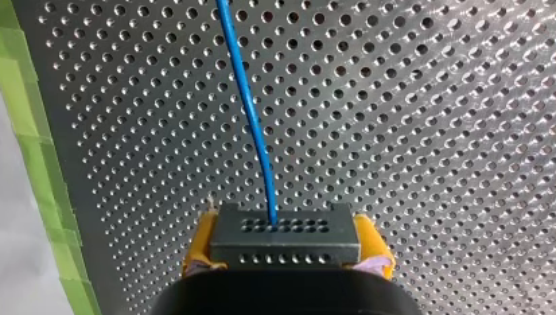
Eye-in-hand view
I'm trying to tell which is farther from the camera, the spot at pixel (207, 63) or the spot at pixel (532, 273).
The spot at pixel (532, 273) is further away.
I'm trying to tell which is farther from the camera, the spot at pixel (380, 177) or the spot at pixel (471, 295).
The spot at pixel (471, 295) is further away.
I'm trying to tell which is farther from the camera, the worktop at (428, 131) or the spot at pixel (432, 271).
The spot at pixel (432, 271) is further away.
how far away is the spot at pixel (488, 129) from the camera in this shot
About 34.5 centimeters from the camera.
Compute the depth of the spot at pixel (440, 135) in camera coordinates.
I'd say 35.4 centimeters.
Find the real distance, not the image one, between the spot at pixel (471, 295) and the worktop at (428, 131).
Approximately 22.3 centimeters.
